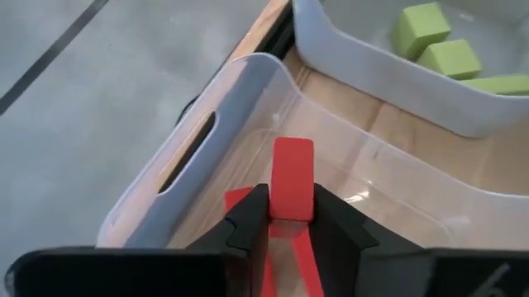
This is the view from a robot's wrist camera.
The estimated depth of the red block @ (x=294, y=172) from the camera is 9 centimetres.
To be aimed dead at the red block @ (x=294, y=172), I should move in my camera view up.
